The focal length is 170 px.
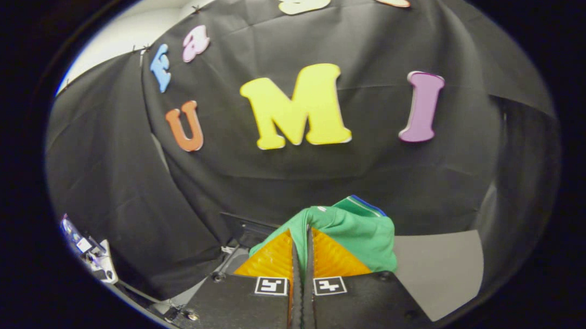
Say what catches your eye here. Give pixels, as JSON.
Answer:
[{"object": "green cloth", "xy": [365, 231]}]

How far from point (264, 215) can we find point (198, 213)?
609 millimetres

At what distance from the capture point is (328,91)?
0.494 metres

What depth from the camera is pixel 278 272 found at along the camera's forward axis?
0.257 feet

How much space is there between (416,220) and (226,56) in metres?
1.167

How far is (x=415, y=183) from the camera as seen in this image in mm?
543

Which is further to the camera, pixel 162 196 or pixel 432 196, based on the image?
pixel 162 196

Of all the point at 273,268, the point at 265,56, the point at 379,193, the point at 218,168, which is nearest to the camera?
the point at 273,268

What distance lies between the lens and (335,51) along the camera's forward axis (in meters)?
0.414

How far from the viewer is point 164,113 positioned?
83.0 centimetres

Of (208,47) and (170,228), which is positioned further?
(170,228)

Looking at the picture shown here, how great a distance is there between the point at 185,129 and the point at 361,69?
914mm

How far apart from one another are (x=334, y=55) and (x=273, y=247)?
565 millimetres

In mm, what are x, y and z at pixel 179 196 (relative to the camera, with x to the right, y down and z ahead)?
(-811, 264, 1031)

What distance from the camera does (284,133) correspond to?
0.624 metres

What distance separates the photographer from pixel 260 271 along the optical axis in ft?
0.258

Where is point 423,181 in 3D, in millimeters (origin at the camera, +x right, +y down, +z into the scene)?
(497, 81, 525)

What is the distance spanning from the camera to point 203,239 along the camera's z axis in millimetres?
1160
